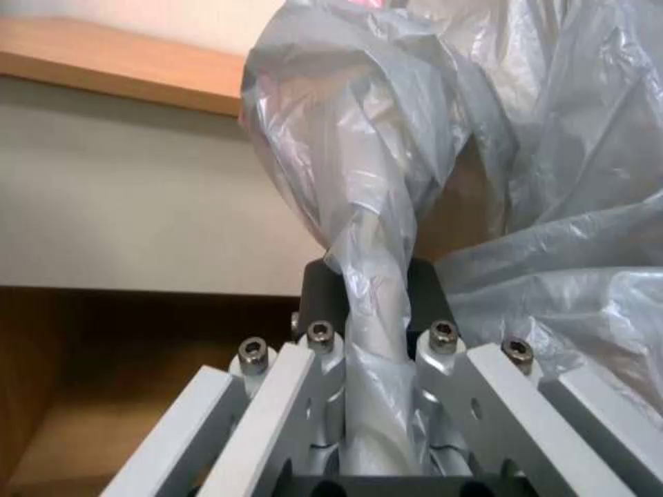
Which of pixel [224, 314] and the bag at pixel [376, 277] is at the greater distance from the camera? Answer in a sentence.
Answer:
Depth comparison of pixel [224, 314] and the bag at pixel [376, 277]: the farther is pixel [224, 314].
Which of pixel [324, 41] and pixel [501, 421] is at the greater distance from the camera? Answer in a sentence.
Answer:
Depth comparison of pixel [324, 41] and pixel [501, 421]: the farther is pixel [324, 41].
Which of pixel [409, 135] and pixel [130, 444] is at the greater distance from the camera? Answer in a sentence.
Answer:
Depth comparison of pixel [409, 135] and pixel [130, 444]: the farther is pixel [130, 444].
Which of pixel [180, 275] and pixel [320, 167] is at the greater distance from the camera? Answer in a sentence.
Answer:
Depth comparison of pixel [180, 275] and pixel [320, 167]: the farther is pixel [180, 275].
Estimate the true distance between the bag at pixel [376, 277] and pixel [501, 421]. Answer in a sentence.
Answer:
Measured in 3D, the distance from the bag at pixel [376, 277] to pixel [501, 421] is 0.044m.
